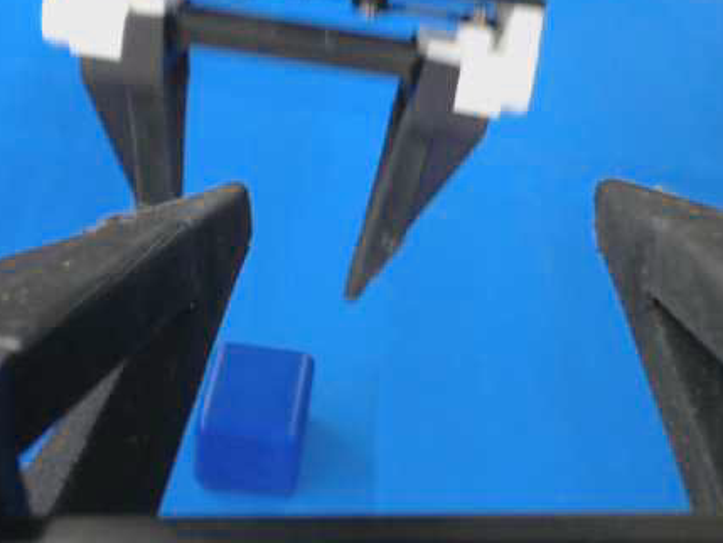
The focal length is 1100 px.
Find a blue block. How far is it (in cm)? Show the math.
Position in the image: (253, 417)
Endpoints: (243, 489), (263, 348)
Size in pixels = sqrt((263 - 243)^2 + (489 - 348)^2) = 142 px
True size: about 5.2 cm
Depth = focal length * true size / size in pixels = 1100 * 5.2 / 142 = 40.3 cm
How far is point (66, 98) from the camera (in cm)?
56.0
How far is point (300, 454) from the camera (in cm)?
40.6
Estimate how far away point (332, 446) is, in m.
0.432
